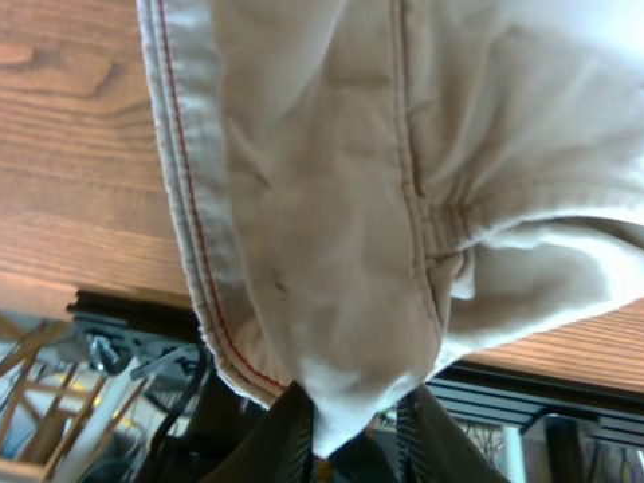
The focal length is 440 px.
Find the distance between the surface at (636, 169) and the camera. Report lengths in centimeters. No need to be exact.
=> Close to 17 cm.
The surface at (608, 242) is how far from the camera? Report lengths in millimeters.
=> It's 182 mm away.
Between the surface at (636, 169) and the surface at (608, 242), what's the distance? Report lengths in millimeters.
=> About 33 mm apart.
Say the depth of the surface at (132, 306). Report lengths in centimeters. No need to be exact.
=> The surface at (132, 306) sits about 37 cm away.
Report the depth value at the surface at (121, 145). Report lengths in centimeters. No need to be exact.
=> Close to 25 cm.
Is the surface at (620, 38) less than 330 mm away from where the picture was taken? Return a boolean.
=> true
